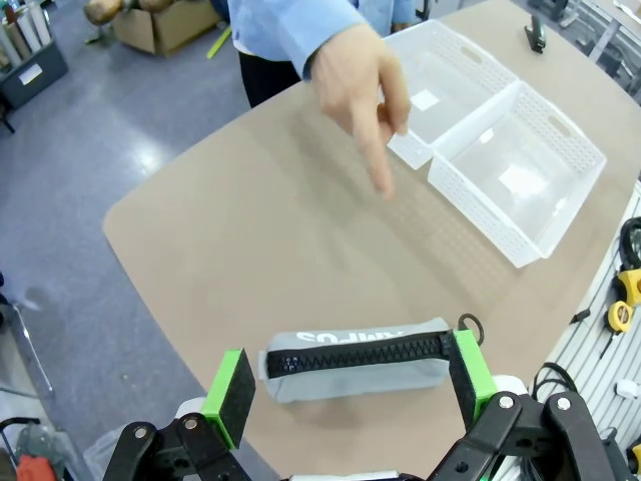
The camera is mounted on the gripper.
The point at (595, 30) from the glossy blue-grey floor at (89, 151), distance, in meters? 4.067 m
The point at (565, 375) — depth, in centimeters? 53.6 cm
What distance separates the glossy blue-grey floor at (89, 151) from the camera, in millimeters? 1632 mm
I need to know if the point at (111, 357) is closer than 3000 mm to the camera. Yep
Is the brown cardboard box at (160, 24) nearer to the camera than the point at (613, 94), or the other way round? The point at (613, 94)
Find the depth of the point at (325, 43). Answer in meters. 0.317 m
